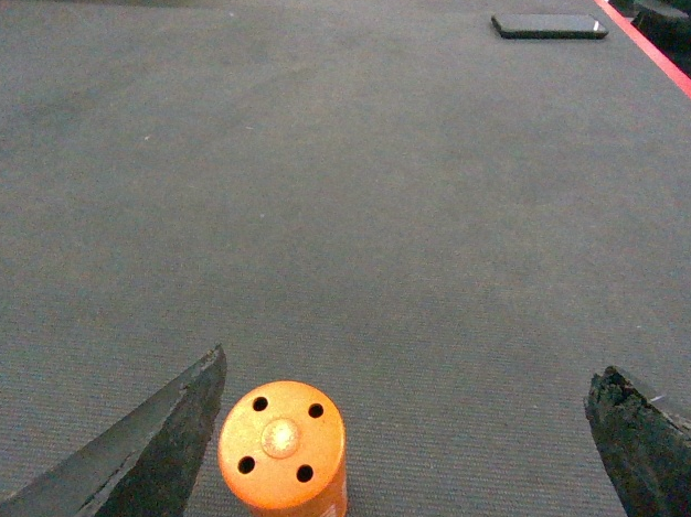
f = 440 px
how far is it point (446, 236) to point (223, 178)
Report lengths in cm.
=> 21.0 cm.
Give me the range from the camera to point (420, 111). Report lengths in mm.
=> 515 mm.
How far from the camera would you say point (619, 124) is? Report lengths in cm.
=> 50.4 cm.
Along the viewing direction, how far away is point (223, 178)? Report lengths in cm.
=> 41.4 cm.
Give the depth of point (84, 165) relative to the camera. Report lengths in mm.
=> 427 mm.
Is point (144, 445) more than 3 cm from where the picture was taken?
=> Yes.
